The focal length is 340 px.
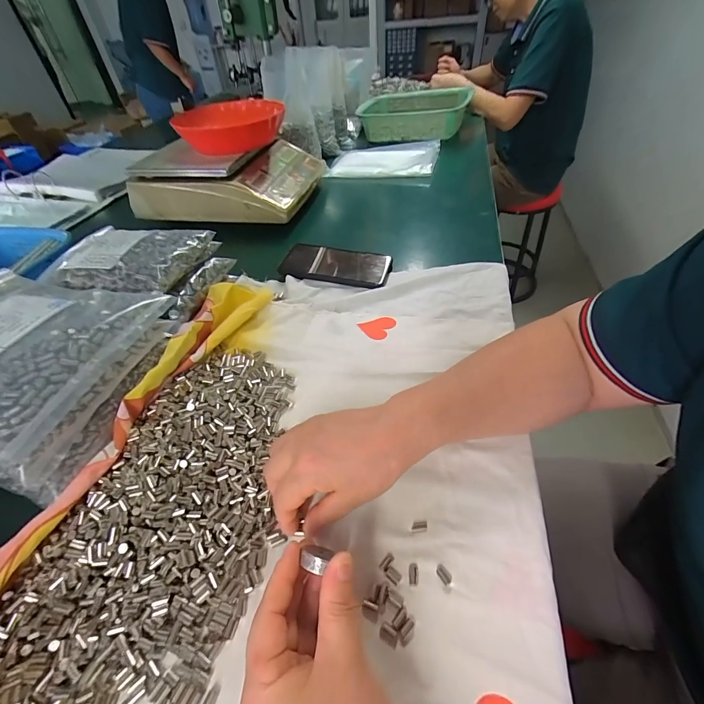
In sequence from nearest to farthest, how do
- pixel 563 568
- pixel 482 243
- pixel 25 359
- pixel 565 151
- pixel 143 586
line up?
1. pixel 143 586
2. pixel 25 359
3. pixel 563 568
4. pixel 482 243
5. pixel 565 151

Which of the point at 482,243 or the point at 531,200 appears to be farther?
the point at 531,200

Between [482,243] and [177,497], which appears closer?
[177,497]

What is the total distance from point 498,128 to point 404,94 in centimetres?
31.0

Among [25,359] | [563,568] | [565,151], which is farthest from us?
[565,151]

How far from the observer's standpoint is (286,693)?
15.8 cm

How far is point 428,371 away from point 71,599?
1.107 ft

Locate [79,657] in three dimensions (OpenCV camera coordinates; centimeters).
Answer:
(-17.5, 19.6, 22.1)

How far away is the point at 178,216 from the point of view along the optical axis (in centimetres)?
67.0

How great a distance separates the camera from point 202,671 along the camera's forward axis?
21.7 cm

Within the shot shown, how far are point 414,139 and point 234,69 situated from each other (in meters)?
0.78

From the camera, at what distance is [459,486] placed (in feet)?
0.93

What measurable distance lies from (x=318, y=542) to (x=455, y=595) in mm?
102

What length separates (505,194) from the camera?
127.8cm

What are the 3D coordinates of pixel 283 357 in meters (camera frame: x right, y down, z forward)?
(-0.081, 0.007, 0.405)

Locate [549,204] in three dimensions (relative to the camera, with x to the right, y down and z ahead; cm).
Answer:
(73.9, -55.3, 129.0)

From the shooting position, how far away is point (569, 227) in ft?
5.42

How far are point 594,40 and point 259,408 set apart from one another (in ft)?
4.89

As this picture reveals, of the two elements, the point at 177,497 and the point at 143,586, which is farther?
the point at 177,497

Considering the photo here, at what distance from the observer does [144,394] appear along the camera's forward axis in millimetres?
340

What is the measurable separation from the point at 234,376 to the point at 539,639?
1.101 ft

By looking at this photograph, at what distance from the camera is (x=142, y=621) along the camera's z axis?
0.757 feet

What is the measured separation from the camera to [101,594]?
0.778 feet
